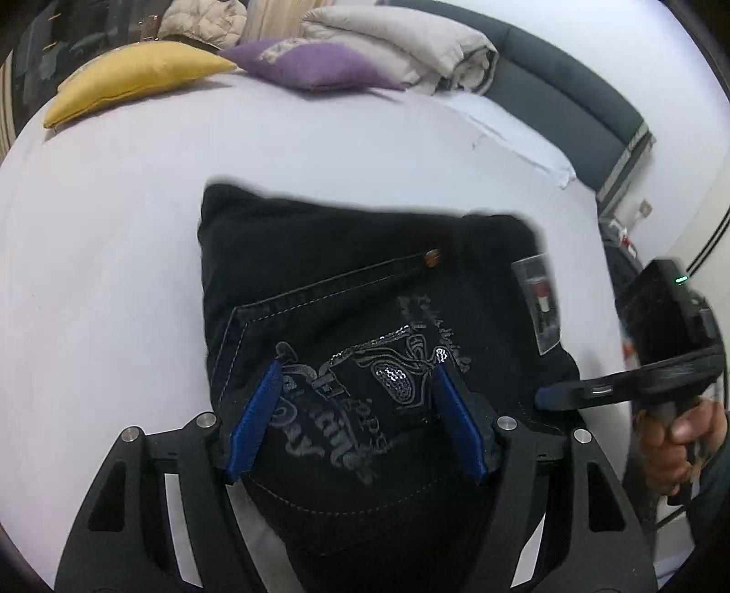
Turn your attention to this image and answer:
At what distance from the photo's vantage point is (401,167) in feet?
1.255

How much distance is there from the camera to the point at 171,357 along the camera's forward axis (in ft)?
0.437

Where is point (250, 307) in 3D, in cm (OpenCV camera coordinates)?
(-5.4, 0.3, 13.5)

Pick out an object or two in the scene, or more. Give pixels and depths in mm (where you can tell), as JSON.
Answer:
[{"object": "grey label", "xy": [539, 301]}, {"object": "rolled quilt", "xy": [411, 50]}, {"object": "yellow cushion", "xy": [132, 78]}, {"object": "white bed", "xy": [114, 228]}, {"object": "purple cushion", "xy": [315, 64], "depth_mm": 506}]

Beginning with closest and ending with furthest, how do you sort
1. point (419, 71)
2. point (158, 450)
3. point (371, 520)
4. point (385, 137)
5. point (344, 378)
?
point (158, 450), point (371, 520), point (344, 378), point (385, 137), point (419, 71)

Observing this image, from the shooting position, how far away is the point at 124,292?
5.72 inches

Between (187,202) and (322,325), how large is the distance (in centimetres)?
18.8

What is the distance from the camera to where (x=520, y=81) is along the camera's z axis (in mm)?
1093

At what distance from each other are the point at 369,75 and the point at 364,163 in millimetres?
546

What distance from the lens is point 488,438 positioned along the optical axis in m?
0.071

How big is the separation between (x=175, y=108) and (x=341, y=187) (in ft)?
1.383

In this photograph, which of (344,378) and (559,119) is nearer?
(344,378)

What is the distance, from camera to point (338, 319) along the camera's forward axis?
0.479 ft

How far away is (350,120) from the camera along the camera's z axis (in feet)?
1.582

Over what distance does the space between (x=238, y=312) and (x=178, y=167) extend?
0.240 metres

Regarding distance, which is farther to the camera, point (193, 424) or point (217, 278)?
point (217, 278)

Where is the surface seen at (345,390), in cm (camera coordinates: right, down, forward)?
(-0.6, 4.1, 12.6)

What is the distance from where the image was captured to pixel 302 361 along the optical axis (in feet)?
0.435
